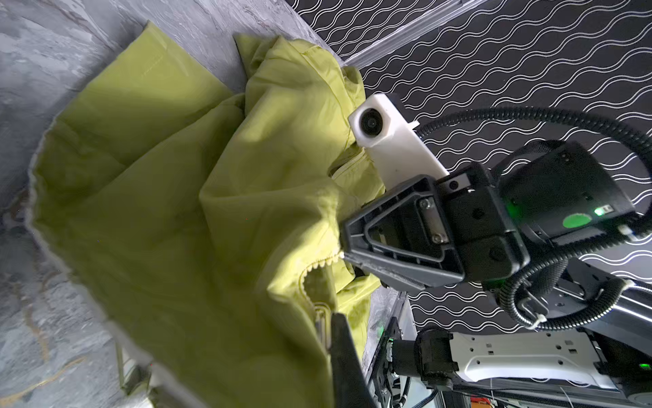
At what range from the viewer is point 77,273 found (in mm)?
135

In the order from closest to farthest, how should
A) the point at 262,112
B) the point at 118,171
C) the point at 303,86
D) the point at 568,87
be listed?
the point at 118,171
the point at 262,112
the point at 303,86
the point at 568,87

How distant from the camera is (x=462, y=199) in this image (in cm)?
14.8

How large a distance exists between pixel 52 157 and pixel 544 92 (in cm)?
87.5

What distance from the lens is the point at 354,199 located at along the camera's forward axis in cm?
14.8

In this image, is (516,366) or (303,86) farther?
(516,366)

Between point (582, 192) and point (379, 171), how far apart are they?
4.67 inches

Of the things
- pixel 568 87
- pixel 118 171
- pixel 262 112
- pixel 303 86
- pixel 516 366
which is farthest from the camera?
pixel 568 87

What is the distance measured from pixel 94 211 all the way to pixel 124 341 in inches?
3.12

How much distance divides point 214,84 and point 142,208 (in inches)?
5.46

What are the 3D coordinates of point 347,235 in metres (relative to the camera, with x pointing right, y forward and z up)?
(0.014, 0.117, -0.020)

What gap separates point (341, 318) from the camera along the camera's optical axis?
0.305 feet

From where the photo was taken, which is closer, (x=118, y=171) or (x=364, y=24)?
(x=118, y=171)

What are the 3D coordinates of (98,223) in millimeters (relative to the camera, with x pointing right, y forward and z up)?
(-145, 148, -19)

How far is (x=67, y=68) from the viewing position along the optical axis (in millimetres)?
156

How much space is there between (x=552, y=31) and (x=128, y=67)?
34.17 inches

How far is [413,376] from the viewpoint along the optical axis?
45.8 centimetres

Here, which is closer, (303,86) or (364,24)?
(303,86)

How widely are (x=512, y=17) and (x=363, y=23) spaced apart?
1.284 feet

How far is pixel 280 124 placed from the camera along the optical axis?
235 millimetres

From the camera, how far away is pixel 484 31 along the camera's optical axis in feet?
2.07

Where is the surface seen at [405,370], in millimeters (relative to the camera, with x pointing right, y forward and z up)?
(174, 460, -337)

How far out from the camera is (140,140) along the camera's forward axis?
17.7cm
